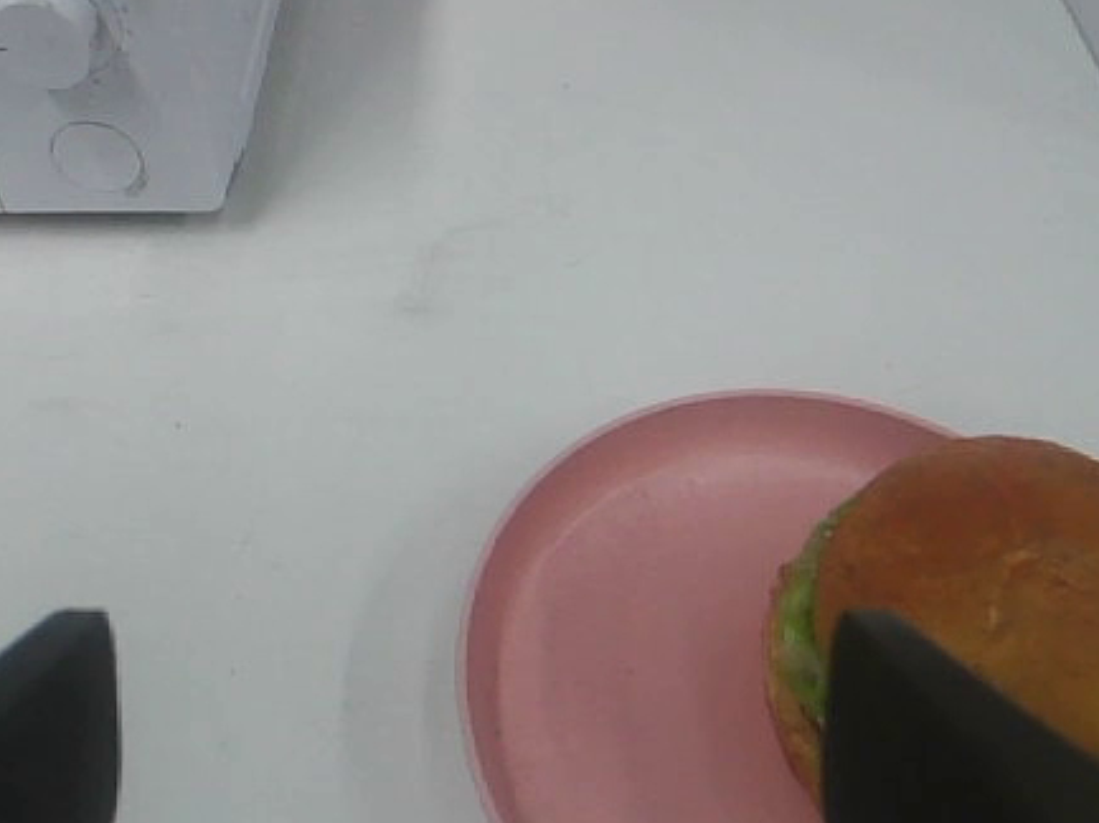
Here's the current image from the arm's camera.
Measured from the camera, the round button @ (x=95, y=156) is 20.0 in away.
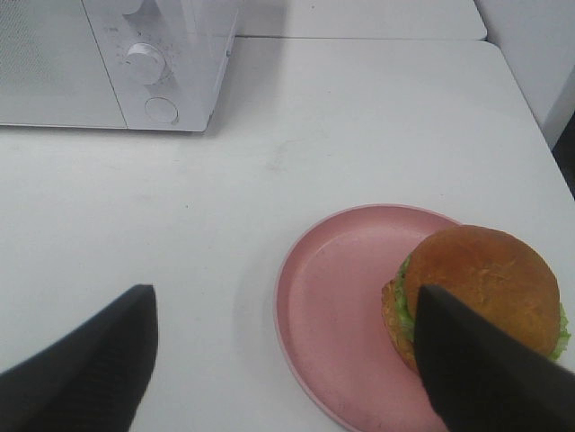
Measured from the camera, the round button @ (x=160, y=110) is 19.8 in away.
